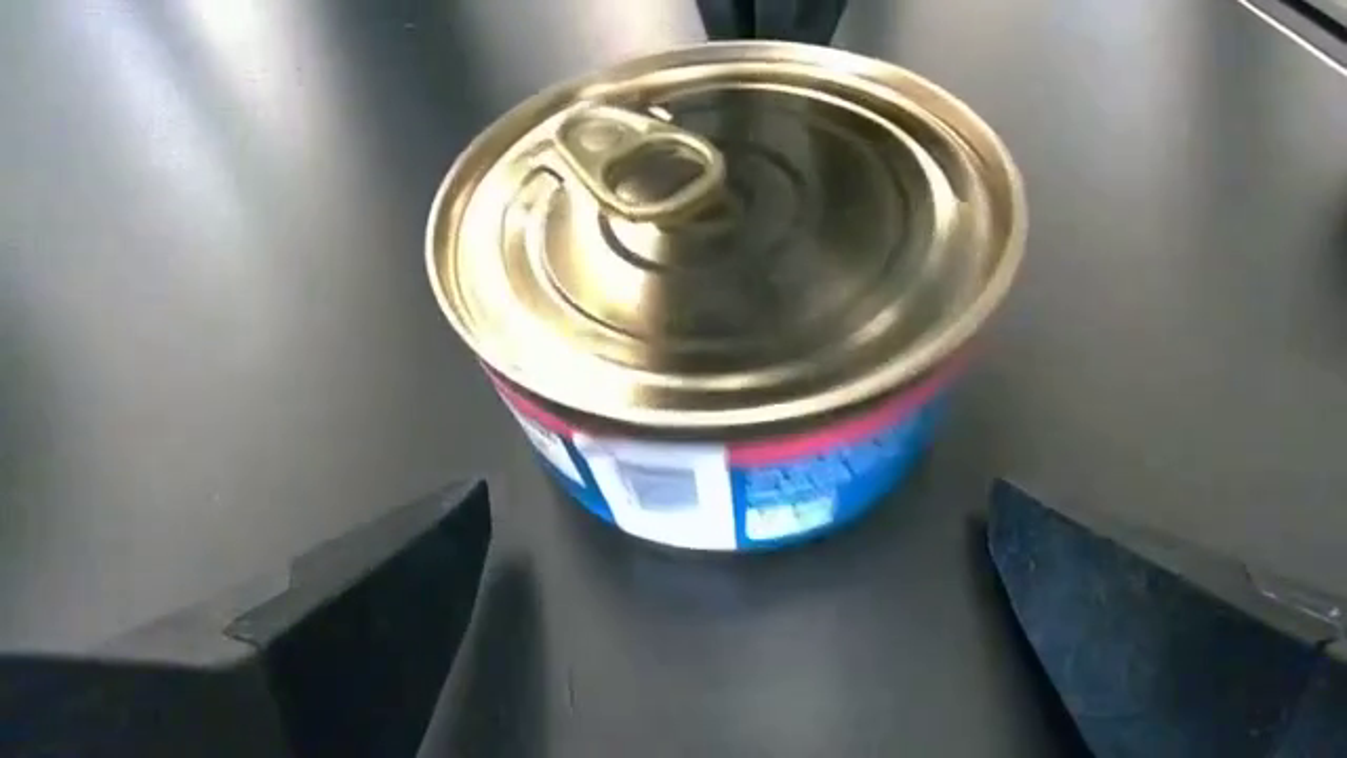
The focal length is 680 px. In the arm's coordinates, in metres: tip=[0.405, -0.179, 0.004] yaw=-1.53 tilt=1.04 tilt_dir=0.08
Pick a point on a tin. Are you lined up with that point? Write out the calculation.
Tin: pixel (727, 232)
Where the gripper would land if lowered vertically: (742, 504)
Gap right in the picture: about -0.001 m
Gap up in the picture: about 0.022 m
Picture right, in the arm's axes = (cos(yaw), sin(yaw)) = (cos(-1.53), sin(-1.53)) = (0.041, -0.999)
Picture up, in the arm's axes = (-sin(yaw), cos(yaw)) = (0.999, 0.041)
Move = gap right * picture right + gap up * picture up = -0.001 * (0.041, -0.999) + 0.022 * (0.999, 0.041) = (0.022, 0.002) m
New position = tip + move = (0.405, -0.179) + (0.022, 0.002) = (0.427, -0.177) m
Length of the move = sqrt(0.022^2 + 0.002^2) = 0.022 m
Lined up (within 0.02 m)? 0.022 >= 0.02, so no
